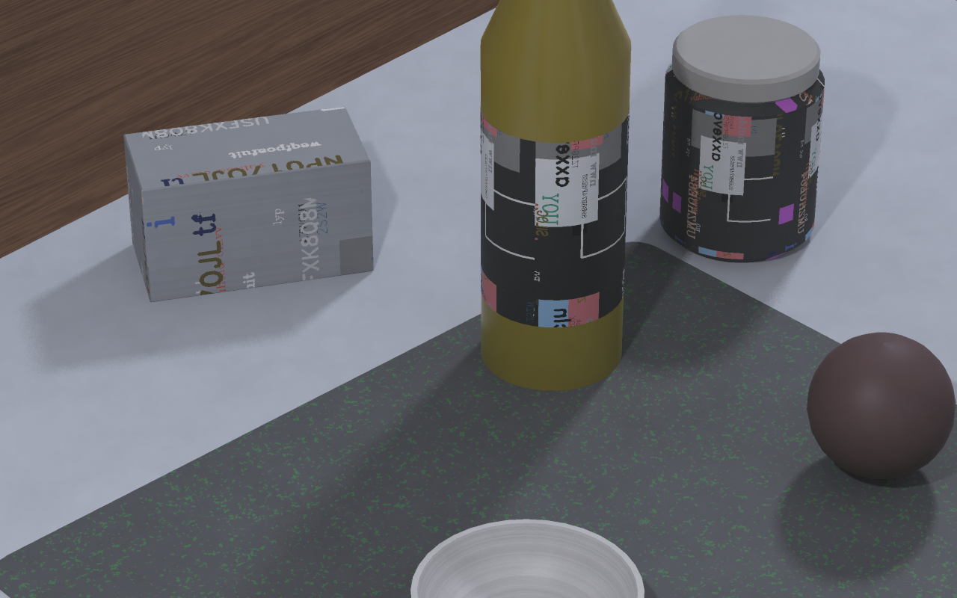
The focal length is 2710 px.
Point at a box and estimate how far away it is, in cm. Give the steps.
Pixel: (249, 203)
Edge pixels: (131, 219), (371, 188)
Size in pixels = sqrt((371 - 131)**2 + (219 - 188)**2) = 242 px
Physical size ~ 13.5 cm
Depth = focal length * physical size / size in pixels = 2710 * 13.5 / 242 = 151.2 cm
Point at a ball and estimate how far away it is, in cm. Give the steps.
Pixel: (881, 406)
Edge pixels: (828, 353), (933, 458)
Size in pixels = sqrt((933 - 828)**2 + (458 - 353)**2) = 148 px
Physical size ~ 7.3 cm
Depth = focal length * physical size / size in pixels = 2710 * 7.3 / 148 = 133.7 cm
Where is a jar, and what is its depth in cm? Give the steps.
Pixel: (741, 138)
Edge pixels: (737, 261), (747, 15)
Size in pixels = sqrt((747 - 737)**2 + (261 - 15)**2) = 246 px
Physical size ~ 14.0 cm
Depth = focal length * physical size / size in pixels = 2710 * 14.0 / 246 = 154.2 cm
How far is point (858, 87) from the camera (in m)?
1.72
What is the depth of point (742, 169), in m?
1.50
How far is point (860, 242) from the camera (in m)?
1.56
